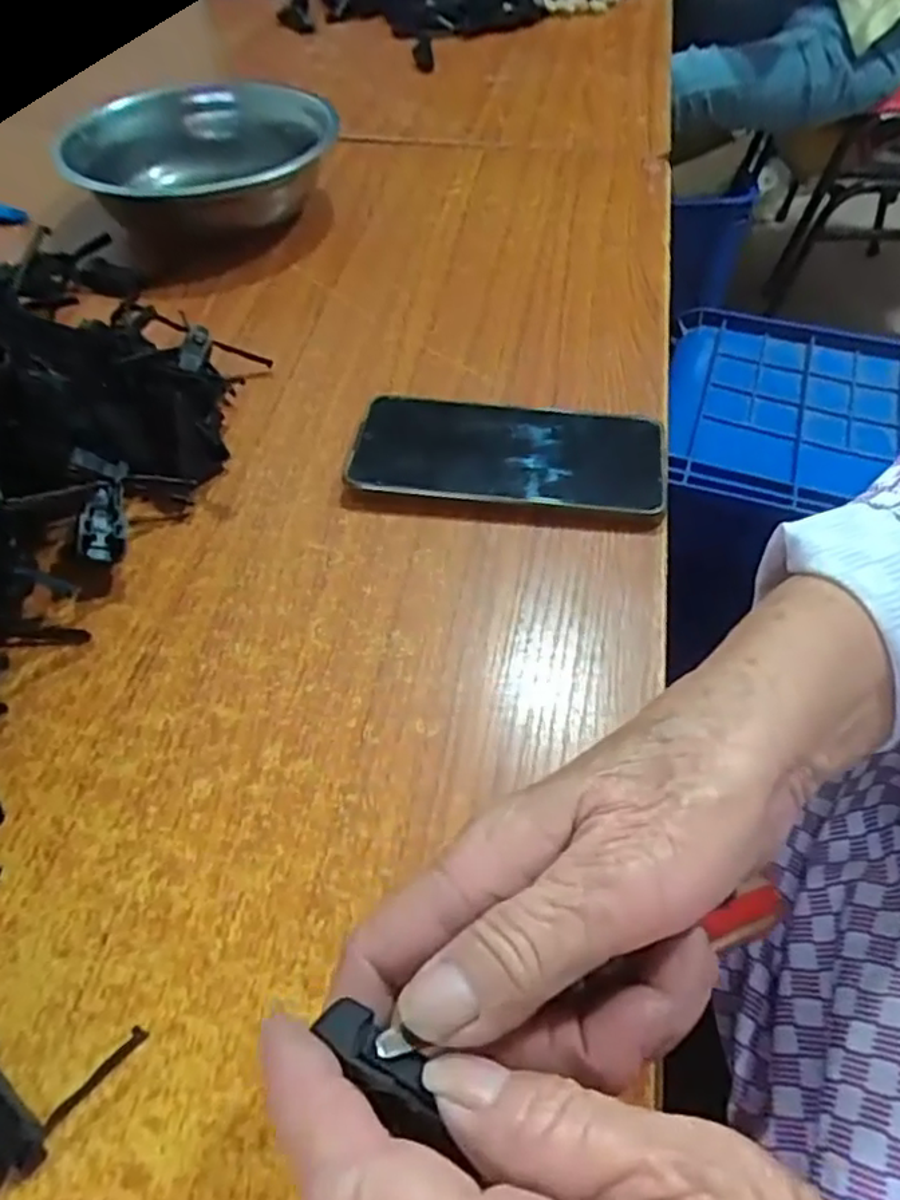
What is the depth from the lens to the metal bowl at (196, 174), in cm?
61.4
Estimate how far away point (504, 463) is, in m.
0.409
